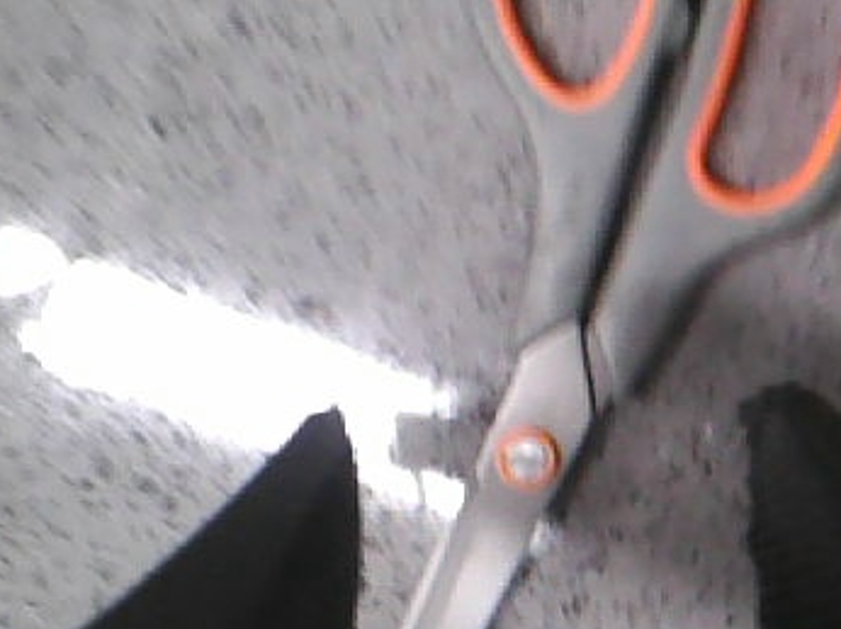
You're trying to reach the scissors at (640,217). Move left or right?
Right.
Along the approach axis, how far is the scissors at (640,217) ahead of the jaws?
9.4cm.
